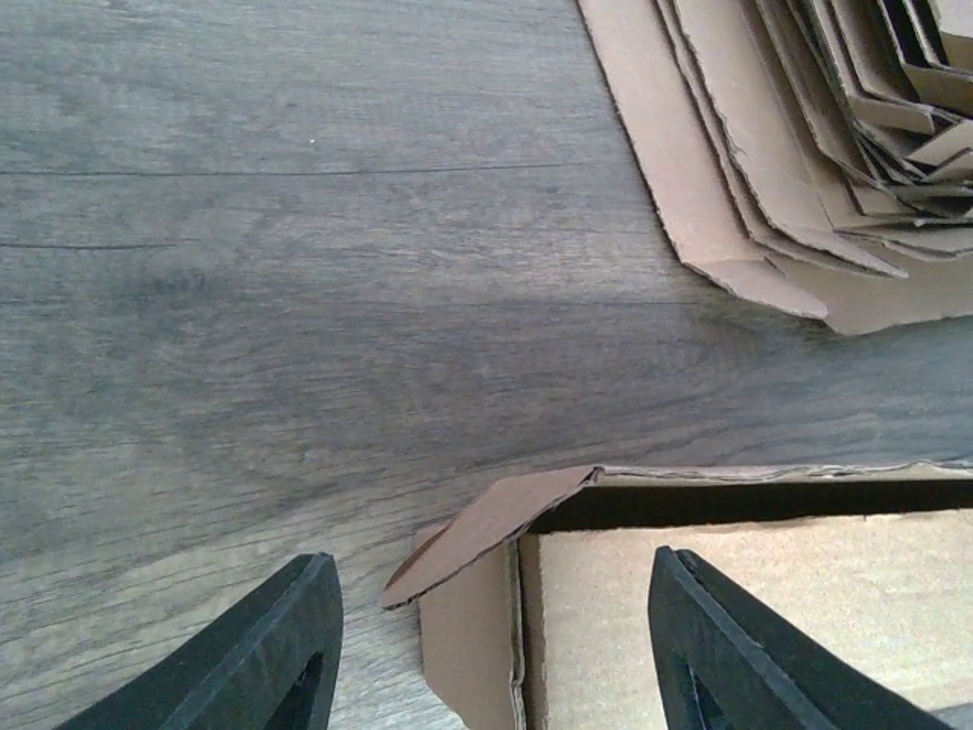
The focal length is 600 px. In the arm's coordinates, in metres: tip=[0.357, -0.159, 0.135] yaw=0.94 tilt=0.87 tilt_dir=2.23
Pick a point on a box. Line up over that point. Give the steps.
Box: pixel (528, 586)
Spot straight below the gripper: (386, 602)
Offset right in the picture ~ 0.015 m
Offset up in the picture ~ 0.001 m
Picture right, in the arm's axes = (cos(yaw), sin(yaw)) = (cos(0.94), sin(0.94)) = (0.590, 0.808)
Picture up, in the arm's axes = (-sin(yaw), cos(yaw)) = (-0.808, 0.590)
Move = offset right * picture right + offset up * picture up = 0.015 * (0.590, 0.808) + 0.001 * (-0.808, 0.590) = (0.008, 0.013) m
Target = tip + move = (0.357, -0.159) + (0.008, 0.013) = (0.365, -0.146) m
Length of the move = sqrt(0.008**2 + 0.013**2) = 0.015 m
Lined up already (within 0.02 m)? 0.015 < 0.02, so yes
